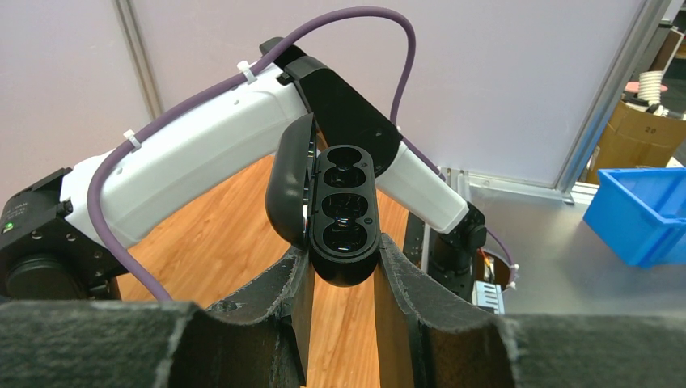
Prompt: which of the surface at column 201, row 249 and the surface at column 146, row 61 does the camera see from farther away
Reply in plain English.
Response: Looks like the surface at column 146, row 61.

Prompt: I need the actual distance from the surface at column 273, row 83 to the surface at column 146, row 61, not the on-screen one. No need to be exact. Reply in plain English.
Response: Straight line: 78 cm.

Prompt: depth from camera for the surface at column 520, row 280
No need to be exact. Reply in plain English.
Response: Roughly 57 cm from the viewpoint.

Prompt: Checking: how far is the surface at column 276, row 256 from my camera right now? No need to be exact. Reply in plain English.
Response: Roughly 60 cm from the viewpoint.

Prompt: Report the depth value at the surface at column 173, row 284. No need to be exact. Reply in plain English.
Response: Its depth is about 54 cm.

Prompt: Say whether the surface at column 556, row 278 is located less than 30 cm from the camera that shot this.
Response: no

